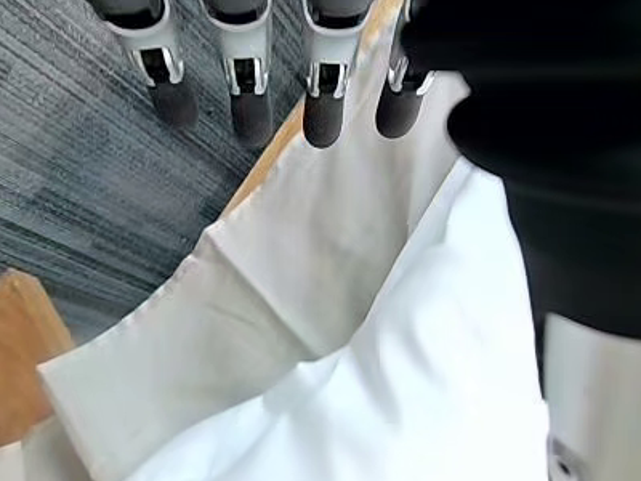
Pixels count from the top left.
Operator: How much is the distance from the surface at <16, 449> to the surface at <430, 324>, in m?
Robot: ~0.403 metres
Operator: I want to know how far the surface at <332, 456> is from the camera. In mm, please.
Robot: ~227 millimetres
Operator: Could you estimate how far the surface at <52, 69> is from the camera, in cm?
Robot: ~55.5 centimetres
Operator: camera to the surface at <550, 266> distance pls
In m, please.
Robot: ~0.073 metres
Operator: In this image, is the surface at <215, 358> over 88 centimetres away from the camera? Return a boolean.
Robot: False
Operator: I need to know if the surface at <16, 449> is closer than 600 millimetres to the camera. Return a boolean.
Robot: True
